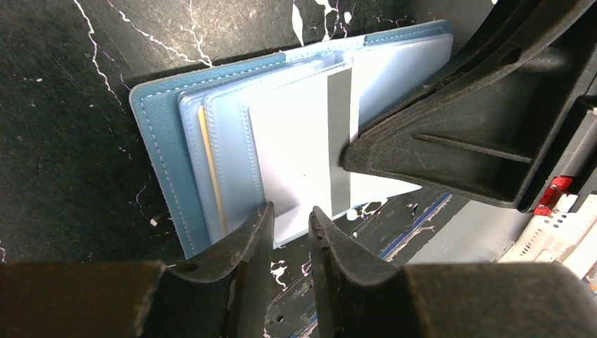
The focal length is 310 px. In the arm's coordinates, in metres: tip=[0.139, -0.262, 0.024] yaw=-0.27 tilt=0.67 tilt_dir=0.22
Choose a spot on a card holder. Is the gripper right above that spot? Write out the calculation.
Card holder: pixel (162, 141)
Where the gripper would land: (284, 205)
Offset right in the image ≈ -0.047 m
Offset up in the image ≈ 0.047 m
Image right, in the arm's axes = (cos(yaw), sin(yaw)) = (cos(-0.27), sin(-0.27)) = (0.964, -0.267)
Image up, in the arm's axes = (-sin(yaw), cos(yaw)) = (0.267, 0.964)
Move = offset right × image right + offset up × image up = -0.047 × (0.964, -0.267) + 0.047 × (0.267, 0.964) = (-0.033, 0.058) m
New position = tip + move = (0.139, -0.262) + (-0.033, 0.058) = (0.106, -0.204) m
Length of the move = √((-0.033)² + 0.058²) = 0.067 m
Lined up (within 0.02 m)? 0.067 ≥ 0.02, so no
